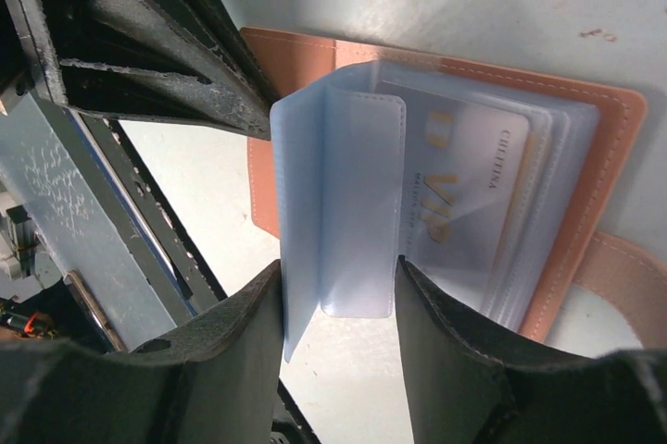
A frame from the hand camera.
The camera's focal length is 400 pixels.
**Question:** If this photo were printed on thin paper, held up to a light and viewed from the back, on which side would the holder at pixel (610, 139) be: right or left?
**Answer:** left

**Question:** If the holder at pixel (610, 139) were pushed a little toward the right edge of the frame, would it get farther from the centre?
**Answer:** yes

